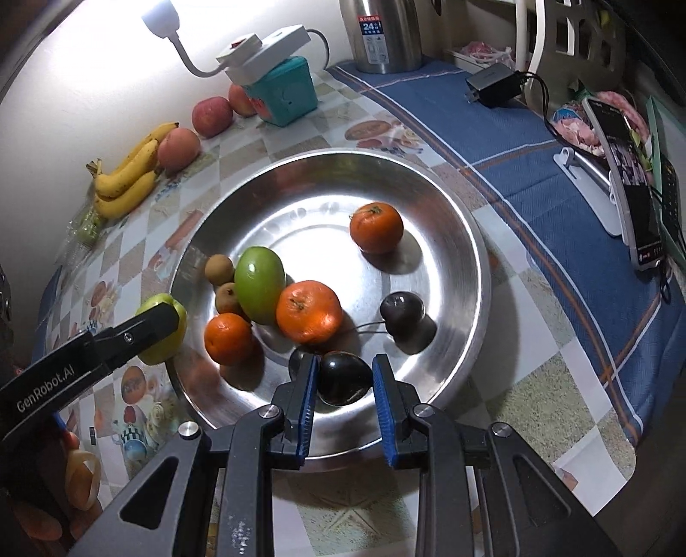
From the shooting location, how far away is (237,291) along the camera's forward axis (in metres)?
0.17

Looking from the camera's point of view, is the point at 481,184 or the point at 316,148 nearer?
the point at 481,184

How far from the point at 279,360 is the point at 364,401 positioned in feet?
0.21

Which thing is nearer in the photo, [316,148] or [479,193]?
[479,193]

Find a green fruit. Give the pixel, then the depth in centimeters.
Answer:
(259, 283), 16.3 centimeters

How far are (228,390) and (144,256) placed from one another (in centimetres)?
23.0

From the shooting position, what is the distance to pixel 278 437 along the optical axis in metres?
0.07

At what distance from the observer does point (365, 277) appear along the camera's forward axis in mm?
184

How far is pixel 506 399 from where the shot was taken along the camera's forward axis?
5.07 inches

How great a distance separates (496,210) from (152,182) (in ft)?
1.56

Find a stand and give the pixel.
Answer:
(604, 203)

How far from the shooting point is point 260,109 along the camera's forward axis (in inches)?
11.22

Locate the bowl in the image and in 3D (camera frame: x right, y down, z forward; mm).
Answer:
[467, 240], at (76, -33, 144)

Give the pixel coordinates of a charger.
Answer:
[493,88]

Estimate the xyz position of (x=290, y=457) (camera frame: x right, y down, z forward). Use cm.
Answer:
(-1.5, 4.6, 6.3)

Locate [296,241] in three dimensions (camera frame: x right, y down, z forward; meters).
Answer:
(-0.037, -0.044, 0.210)

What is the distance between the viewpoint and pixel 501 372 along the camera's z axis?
0.447 feet

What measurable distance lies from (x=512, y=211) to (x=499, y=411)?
155mm

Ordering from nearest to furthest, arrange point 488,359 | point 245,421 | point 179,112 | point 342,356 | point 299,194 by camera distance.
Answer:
point 245,421 < point 342,356 < point 488,359 < point 299,194 < point 179,112

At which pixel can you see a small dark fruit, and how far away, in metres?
(344,378), 0.112 metres

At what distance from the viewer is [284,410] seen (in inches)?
3.16

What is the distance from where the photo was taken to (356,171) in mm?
201
